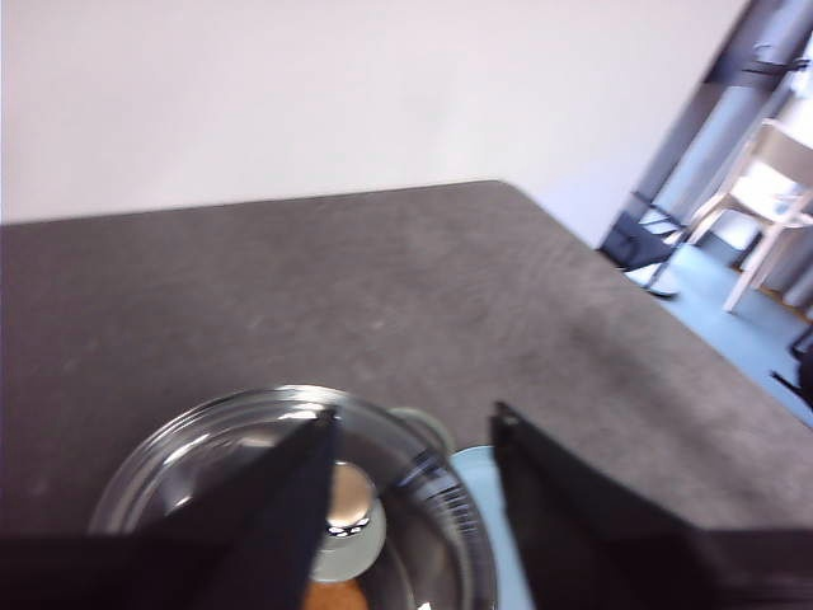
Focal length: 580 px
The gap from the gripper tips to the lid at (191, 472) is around 11.8 in.
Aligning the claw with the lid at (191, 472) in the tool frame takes 5.8 in left and 6.5 in down.
